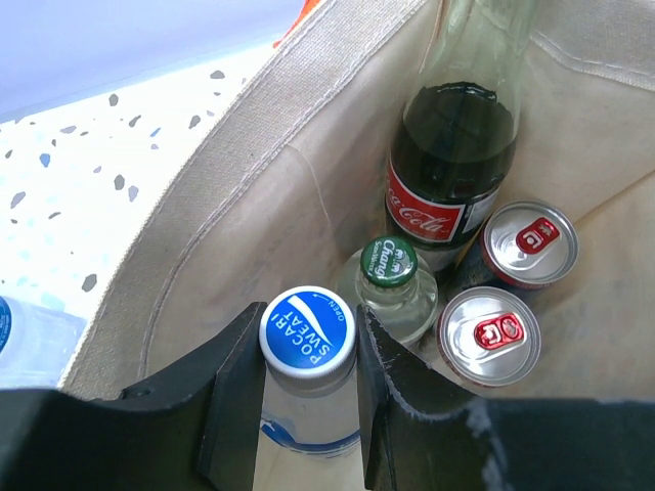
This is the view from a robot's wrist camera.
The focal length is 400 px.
the surface at (x=594, y=40) z-depth (centimeters) = 14
more remote of the surface at (x=505, y=199) and the surface at (x=632, y=176) = surface at (x=505, y=199)
est. distance the surface at (x=167, y=24) to the surface at (x=256, y=242) (centimeters) = 43
